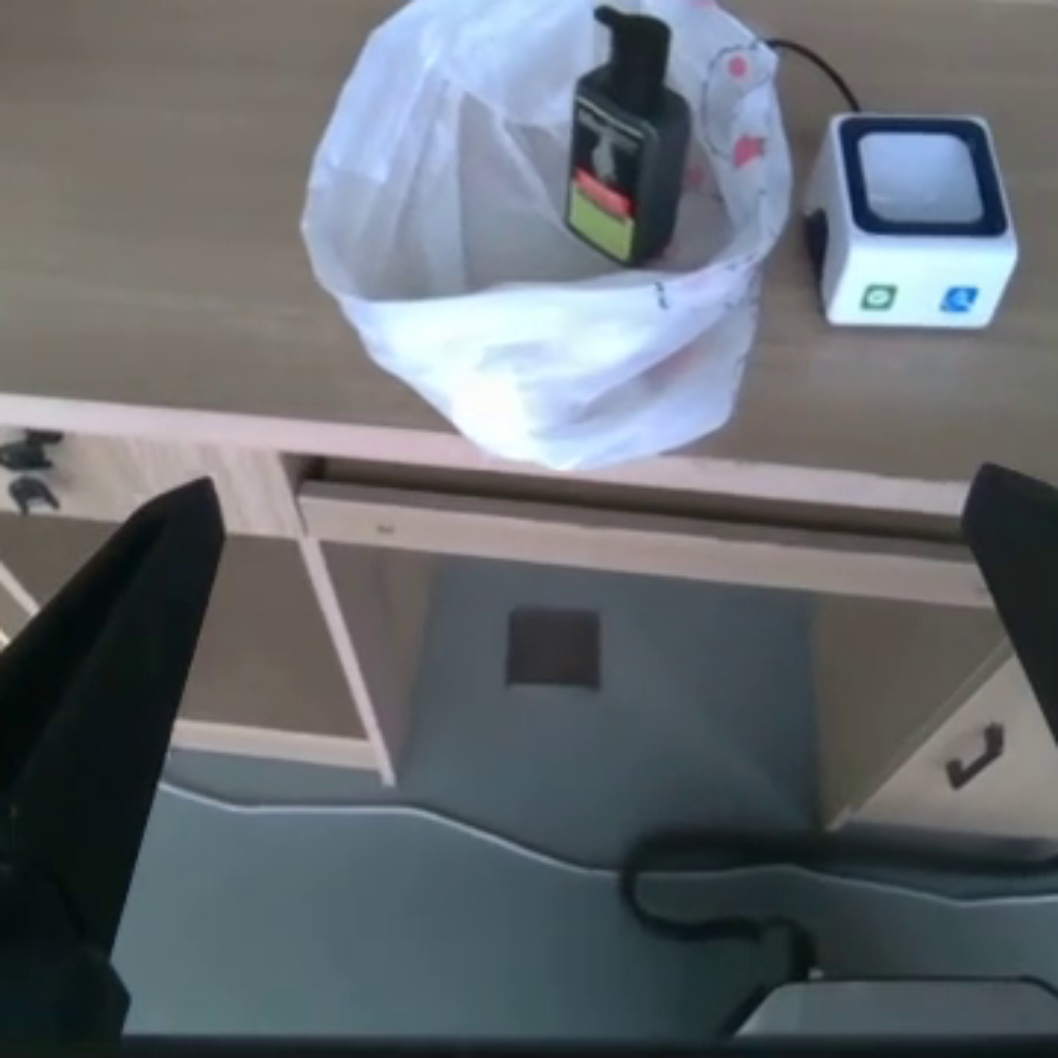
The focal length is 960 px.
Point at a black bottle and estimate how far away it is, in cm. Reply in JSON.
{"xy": [624, 145], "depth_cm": 51.6}
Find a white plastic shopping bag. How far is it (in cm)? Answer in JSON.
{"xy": [545, 251], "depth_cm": 58.4}
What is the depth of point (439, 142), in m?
0.612
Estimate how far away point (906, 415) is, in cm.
52.0
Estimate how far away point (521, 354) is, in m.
0.459
